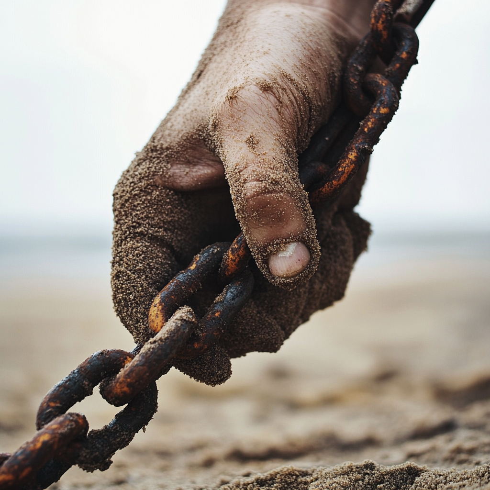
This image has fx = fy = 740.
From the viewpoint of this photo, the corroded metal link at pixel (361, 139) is 26.1 cm away.
